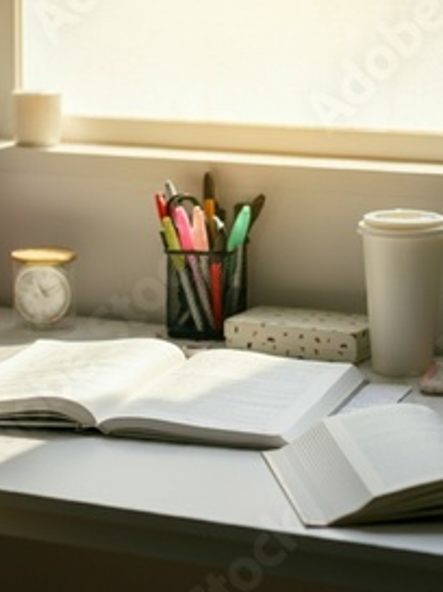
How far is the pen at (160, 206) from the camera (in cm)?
229.3
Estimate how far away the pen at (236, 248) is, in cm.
225.6
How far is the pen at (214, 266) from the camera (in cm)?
227.1
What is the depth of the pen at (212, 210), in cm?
228.9
